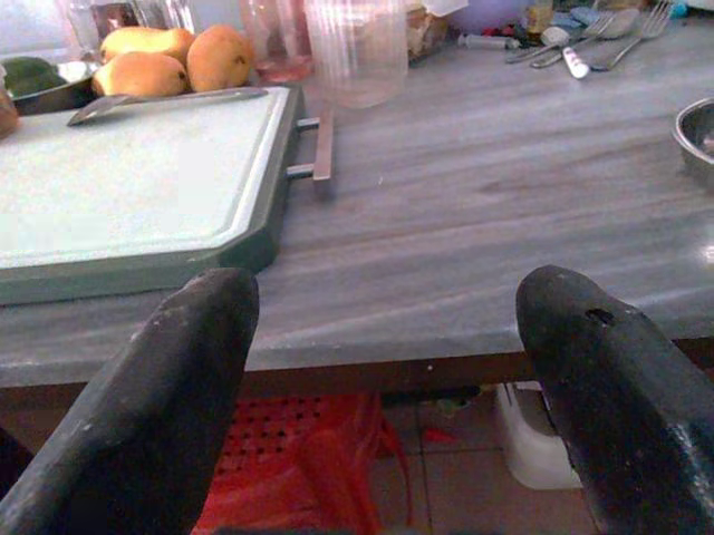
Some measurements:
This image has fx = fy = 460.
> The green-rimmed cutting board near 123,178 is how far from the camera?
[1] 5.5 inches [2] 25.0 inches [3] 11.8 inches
3
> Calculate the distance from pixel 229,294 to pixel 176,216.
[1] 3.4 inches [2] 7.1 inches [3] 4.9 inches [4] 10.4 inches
2
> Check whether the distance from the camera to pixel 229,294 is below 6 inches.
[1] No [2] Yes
2
